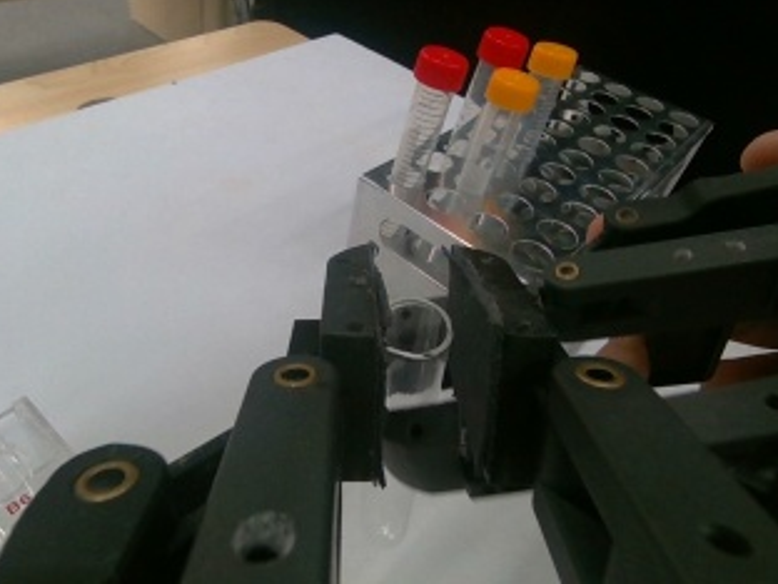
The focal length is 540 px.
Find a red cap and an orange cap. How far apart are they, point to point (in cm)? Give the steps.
Red cap: pixel (442, 66), depth ~ 21.8 cm
Orange cap: pixel (512, 91), depth ~ 22.6 cm
Gap across the image ~ 3.1 cm
Depth gap = 22.6 - 21.8 = 0.8 cm
Distance = sqrt(gap across the image**2 + depth gap**2) = sqrt(3.1**2 + 0.8**2) = 3.2 cm
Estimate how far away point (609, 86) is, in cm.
37.3
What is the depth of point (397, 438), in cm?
10.1
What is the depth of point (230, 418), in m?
0.240
